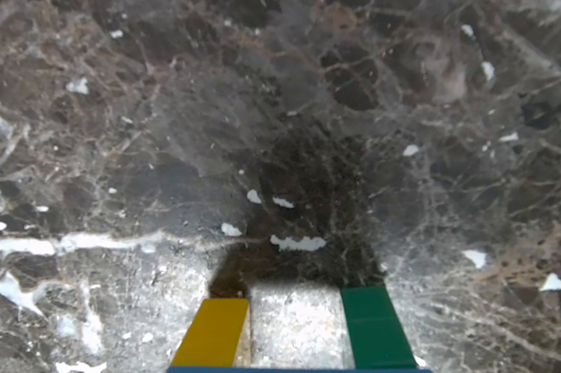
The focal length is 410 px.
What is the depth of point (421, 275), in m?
0.136
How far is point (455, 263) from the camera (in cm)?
13.5
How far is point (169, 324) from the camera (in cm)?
14.4
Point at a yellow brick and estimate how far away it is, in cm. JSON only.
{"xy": [217, 342], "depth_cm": 11.2}
